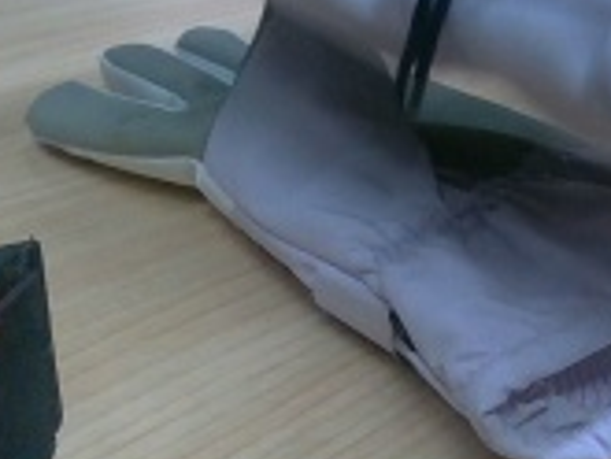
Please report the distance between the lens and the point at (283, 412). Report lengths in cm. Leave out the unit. 18.2
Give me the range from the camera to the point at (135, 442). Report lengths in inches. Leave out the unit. 7.0
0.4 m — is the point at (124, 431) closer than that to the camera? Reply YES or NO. YES.
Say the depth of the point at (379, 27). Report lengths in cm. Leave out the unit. 15.7
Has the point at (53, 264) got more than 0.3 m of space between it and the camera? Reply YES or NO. NO.
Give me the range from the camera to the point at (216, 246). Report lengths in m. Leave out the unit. 0.241
